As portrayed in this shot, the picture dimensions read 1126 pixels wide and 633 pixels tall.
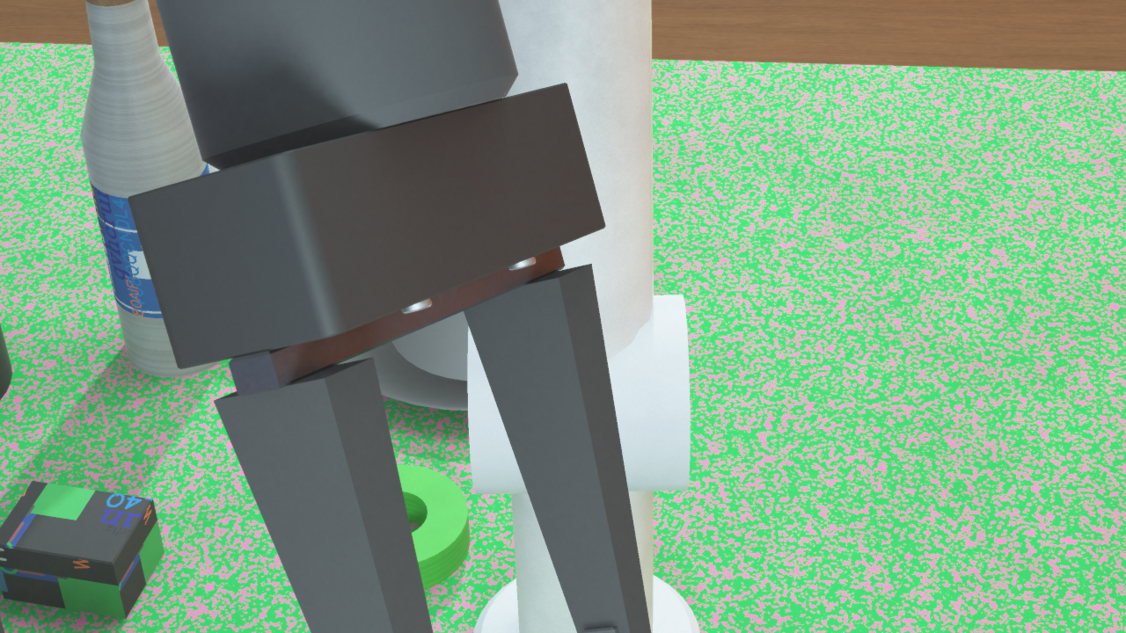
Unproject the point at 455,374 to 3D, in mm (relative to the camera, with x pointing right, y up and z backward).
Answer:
(-57, -31, -988)

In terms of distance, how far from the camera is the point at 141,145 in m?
0.914

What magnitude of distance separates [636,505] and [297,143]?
1.467 ft

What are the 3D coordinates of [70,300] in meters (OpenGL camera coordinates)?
(-0.280, 0.009, -1.057)

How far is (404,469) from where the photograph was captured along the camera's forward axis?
905 millimetres

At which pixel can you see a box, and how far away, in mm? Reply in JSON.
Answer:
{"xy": [79, 549], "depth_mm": 842}

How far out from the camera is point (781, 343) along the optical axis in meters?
1.008

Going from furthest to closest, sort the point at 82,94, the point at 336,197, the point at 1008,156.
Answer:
1. the point at 82,94
2. the point at 1008,156
3. the point at 336,197

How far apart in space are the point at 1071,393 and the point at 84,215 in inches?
23.02

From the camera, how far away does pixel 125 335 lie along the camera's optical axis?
99.7cm

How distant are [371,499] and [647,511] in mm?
457

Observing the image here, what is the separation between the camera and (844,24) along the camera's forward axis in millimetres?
2799

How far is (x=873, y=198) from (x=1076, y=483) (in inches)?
10.40

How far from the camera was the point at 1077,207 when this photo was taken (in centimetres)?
110.5

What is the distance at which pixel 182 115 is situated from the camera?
925 mm

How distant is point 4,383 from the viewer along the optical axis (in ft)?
3.246

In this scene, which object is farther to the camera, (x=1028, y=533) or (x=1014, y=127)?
(x=1014, y=127)

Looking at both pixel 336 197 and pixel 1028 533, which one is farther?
pixel 1028 533
